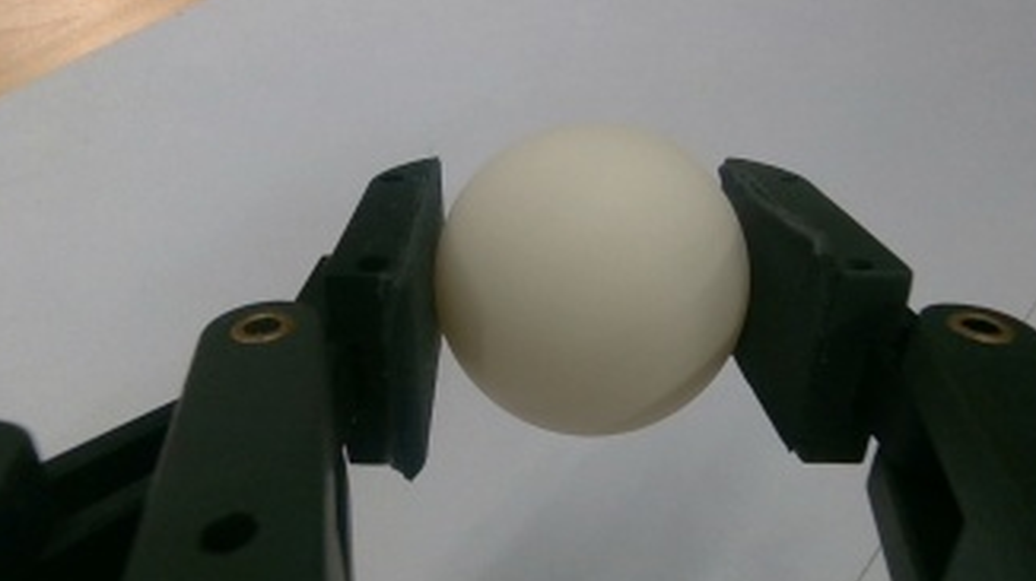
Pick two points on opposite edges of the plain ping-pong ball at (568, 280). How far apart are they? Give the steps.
True span ≈ 4.4 cm
Edges: (436, 280), (748, 280)
Apparent span = 748 - 436 = 312 px
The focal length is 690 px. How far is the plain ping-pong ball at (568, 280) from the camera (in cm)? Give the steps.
Distance = focal length × true span / apparent span = 690 × 4.4 / 312 = 9.7 cm
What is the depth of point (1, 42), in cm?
29.0
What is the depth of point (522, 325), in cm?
9.2
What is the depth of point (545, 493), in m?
0.176
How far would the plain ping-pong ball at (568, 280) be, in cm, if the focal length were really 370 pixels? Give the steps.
Distance = focal length × true span / apparent span = 370 × 4.4 / 312 = 5.2 cm
